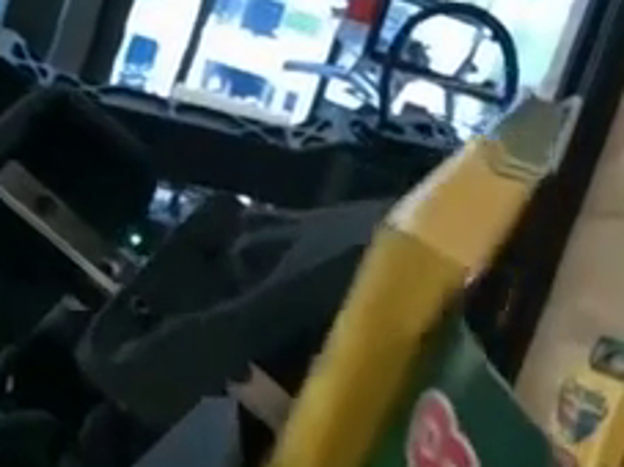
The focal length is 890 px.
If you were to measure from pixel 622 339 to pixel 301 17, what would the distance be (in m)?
3.09

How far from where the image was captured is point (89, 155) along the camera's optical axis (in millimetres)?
224

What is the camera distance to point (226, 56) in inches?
133.08

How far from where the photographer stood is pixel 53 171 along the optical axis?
8.73 inches

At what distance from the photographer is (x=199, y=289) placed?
0.657 feet

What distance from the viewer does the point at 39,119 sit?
216mm

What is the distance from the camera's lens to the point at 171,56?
3.35m

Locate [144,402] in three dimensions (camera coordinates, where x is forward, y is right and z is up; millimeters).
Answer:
(184, -35, -35)

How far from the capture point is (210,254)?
20.5 centimetres

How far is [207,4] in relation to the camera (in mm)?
3397

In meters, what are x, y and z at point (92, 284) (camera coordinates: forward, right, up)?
(0.214, -0.054, -0.012)

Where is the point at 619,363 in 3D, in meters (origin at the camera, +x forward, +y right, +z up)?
(0.433, 0.145, -0.062)

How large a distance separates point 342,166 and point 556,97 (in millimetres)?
173

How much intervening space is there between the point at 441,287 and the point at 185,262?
0.14 m

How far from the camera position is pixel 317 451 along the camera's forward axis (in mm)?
75
